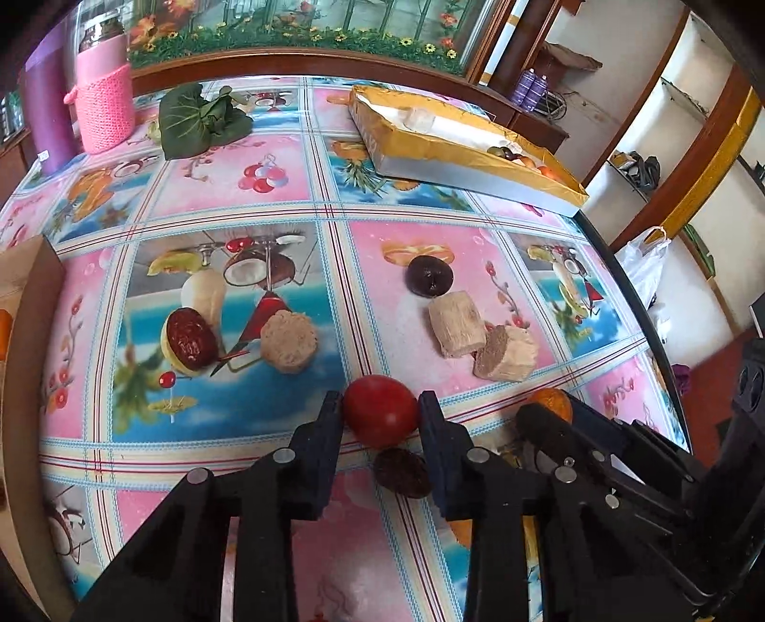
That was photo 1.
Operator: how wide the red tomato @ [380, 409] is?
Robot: 0.028 m
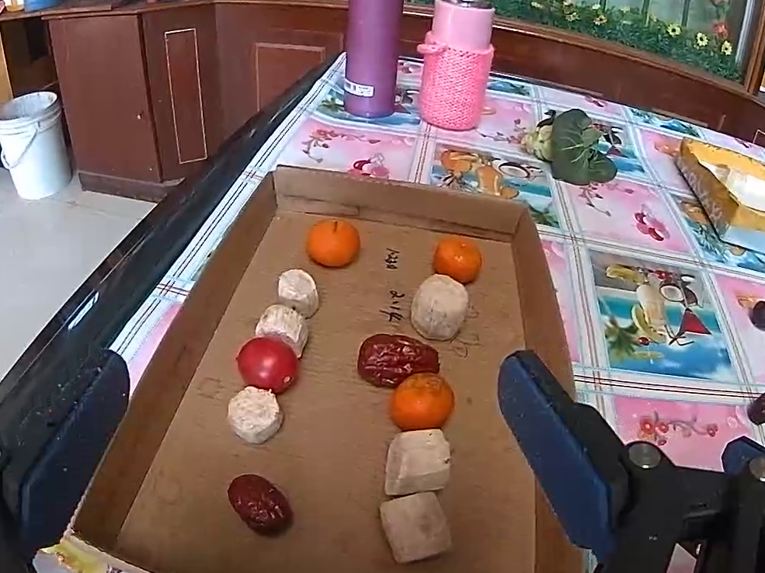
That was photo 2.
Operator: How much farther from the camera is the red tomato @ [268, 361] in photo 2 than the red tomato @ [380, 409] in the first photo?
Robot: 0.128 m
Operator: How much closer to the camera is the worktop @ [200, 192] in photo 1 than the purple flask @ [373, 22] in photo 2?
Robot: 0.317 m
